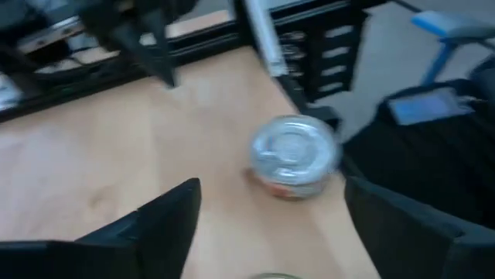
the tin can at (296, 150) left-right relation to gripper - Right.
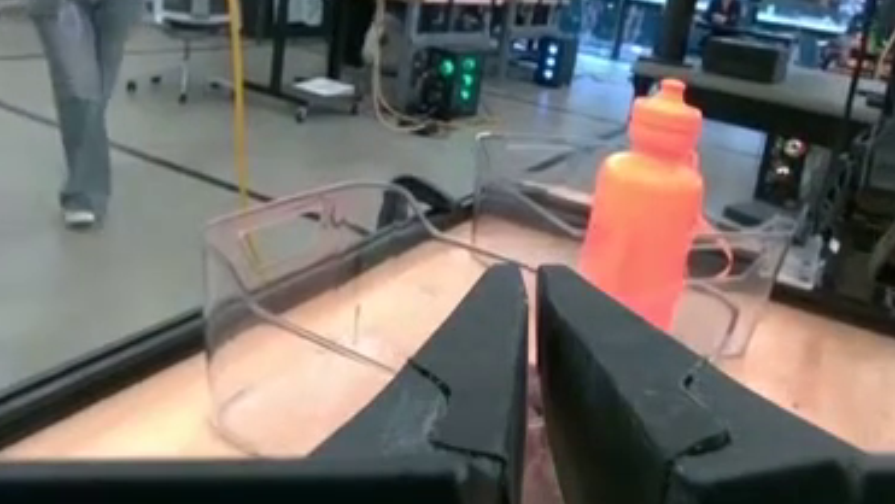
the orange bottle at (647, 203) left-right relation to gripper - Right.
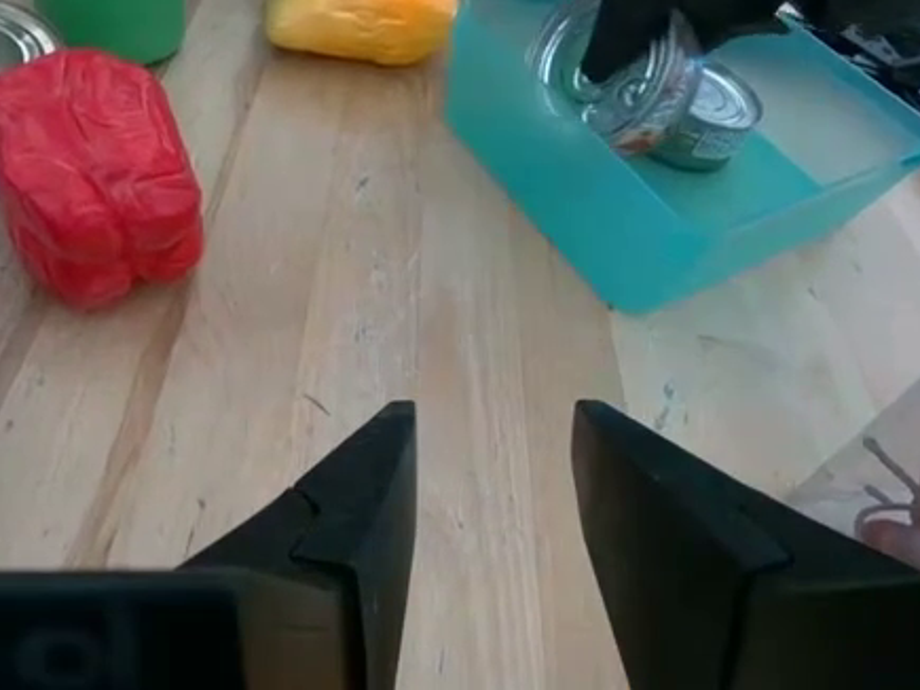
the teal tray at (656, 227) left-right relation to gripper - Right.
